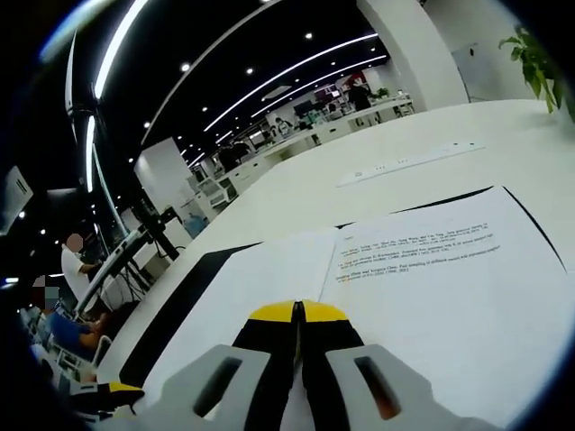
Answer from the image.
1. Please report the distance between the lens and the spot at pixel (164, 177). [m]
3.849 meters.
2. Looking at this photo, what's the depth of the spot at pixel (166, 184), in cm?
386.5 centimeters.
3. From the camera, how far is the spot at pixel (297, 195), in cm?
39.0 centimeters.
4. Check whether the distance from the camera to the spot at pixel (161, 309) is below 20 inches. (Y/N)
Y.
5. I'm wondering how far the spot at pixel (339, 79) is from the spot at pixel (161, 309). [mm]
6982 millimeters.
